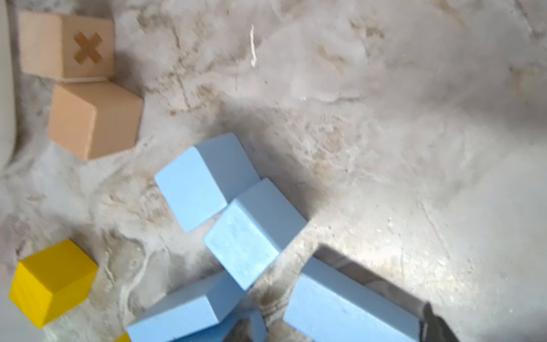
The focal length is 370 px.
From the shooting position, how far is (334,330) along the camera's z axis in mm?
180

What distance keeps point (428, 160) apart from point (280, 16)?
0.09 metres

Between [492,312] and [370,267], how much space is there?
57 millimetres

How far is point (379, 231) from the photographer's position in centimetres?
17.5

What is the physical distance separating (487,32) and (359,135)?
0.222ft

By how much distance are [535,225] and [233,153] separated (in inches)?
5.46

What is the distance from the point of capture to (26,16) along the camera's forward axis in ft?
0.67

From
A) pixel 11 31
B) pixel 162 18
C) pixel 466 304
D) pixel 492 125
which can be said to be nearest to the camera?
pixel 492 125

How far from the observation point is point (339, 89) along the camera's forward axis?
166mm

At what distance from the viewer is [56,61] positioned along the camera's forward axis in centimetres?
20.2

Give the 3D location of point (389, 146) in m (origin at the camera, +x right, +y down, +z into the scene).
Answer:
(0.053, -0.010, 0.162)

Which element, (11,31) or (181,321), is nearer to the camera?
(181,321)

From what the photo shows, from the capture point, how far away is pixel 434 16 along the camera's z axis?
139mm

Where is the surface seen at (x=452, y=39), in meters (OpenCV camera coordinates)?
(0.073, -0.050, 0.138)

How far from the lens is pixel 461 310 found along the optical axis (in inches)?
6.50

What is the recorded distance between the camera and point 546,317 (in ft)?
0.49

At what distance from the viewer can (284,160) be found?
189 mm

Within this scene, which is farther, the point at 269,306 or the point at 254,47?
the point at 269,306

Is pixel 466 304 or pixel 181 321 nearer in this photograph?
pixel 466 304

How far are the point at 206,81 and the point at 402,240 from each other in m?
0.12

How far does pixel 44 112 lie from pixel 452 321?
0.26 m

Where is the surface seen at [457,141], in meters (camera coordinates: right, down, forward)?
(0.078, -0.012, 0.147)

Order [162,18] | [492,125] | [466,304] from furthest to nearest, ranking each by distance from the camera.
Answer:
[162,18]
[466,304]
[492,125]
